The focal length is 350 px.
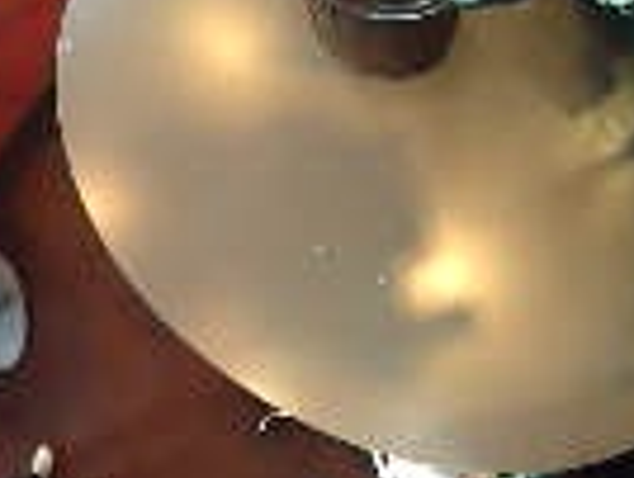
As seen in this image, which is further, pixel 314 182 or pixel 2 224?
pixel 2 224

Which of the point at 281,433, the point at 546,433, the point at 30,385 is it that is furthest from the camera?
the point at 30,385

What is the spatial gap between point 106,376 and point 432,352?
4.078 ft

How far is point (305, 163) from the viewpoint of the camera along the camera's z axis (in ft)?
1.047

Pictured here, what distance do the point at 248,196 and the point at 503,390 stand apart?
281 millimetres

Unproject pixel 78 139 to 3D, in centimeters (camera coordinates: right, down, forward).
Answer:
(-24.5, -12.8, 34.7)

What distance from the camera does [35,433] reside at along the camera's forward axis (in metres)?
1.105

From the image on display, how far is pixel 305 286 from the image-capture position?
0.310 metres

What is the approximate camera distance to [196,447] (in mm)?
1027

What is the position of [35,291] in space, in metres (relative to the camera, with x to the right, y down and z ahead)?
(-1.110, 0.121, 1.153)

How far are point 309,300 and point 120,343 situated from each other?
3.542ft

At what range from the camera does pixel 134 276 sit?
32.8cm

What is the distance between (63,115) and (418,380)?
0.459 meters

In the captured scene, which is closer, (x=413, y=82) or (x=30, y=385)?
(x=413, y=82)

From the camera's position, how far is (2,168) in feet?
4.021

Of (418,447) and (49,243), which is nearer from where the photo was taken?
(418,447)

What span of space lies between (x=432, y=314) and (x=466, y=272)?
0.045m

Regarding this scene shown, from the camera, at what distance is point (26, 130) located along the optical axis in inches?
48.07

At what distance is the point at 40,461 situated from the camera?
1049 mm

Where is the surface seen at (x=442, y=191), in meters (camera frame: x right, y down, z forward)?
(0.102, -0.043, 0.306)

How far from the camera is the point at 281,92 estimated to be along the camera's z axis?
0.327m

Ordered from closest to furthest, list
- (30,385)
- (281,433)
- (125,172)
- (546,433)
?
1. (546,433)
2. (125,172)
3. (281,433)
4. (30,385)

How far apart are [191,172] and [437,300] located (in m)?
0.243
